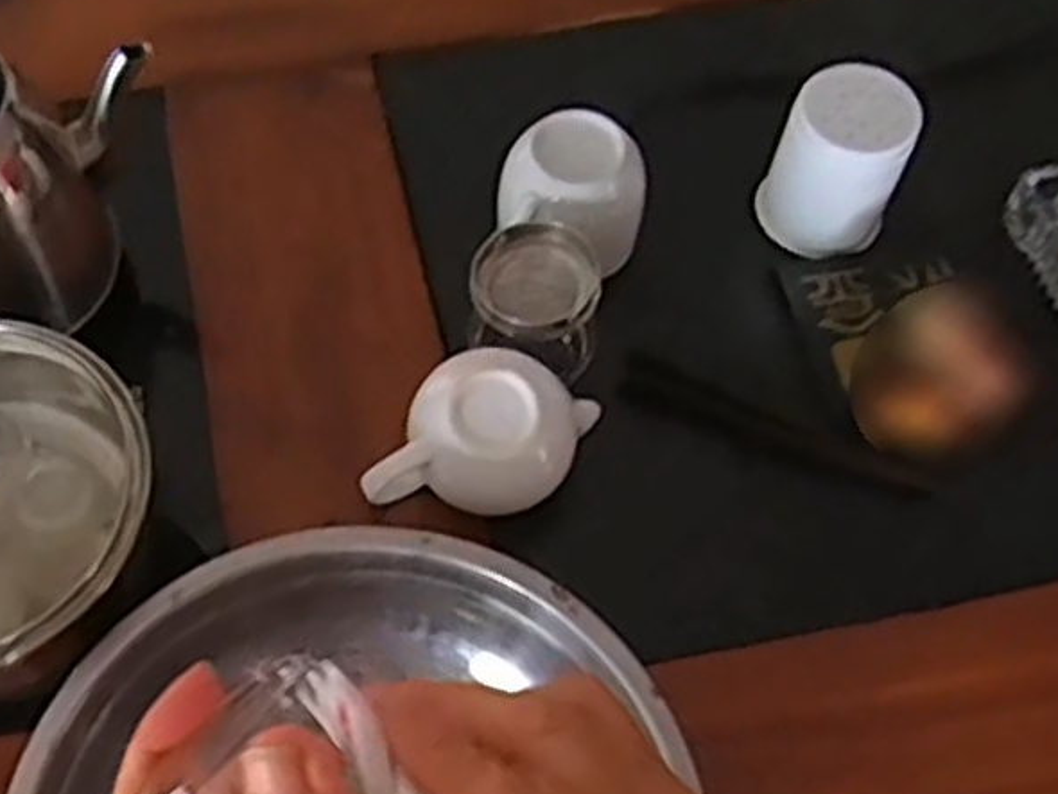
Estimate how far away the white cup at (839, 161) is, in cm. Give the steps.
Opposite edges: (880, 66), (797, 257)
Real span ≈ 10.9 cm
Apparent span = sqrt((880 - 797)^2 + (257 - 66)^2) = 208 px
Focal length ≈ 1230 px
Depth = focal length * real span / apparent span = 1230 * 10.9 / 208 = 64.5 cm
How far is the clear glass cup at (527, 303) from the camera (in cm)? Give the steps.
Opposite edges: (566, 227), (566, 385)
Real span ≈ 7.8 cm
Apparent span = 385 - 227 = 158 px
Depth = focal length * real span / apparent span = 1230 * 7.8 / 158 = 60.7 cm
